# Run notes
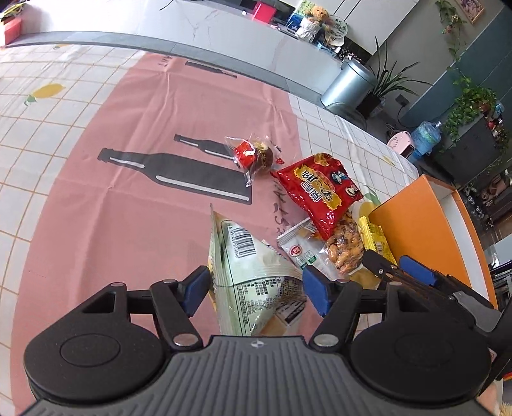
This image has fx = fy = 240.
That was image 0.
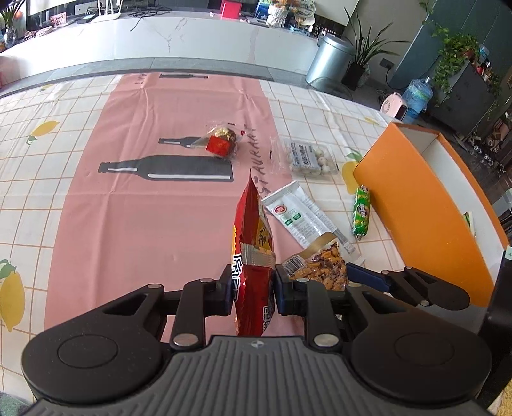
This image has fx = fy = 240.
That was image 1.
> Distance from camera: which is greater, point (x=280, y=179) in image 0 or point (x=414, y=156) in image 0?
point (x=414, y=156) in image 0
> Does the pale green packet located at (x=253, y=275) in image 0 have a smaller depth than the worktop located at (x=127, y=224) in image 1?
yes
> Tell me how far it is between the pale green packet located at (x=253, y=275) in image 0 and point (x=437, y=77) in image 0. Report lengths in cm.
259.8
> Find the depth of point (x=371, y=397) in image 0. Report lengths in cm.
3.9
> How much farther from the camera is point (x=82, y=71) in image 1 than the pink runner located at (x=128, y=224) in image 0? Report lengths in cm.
82.5
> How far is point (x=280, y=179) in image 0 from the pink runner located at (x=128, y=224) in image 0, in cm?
15.8
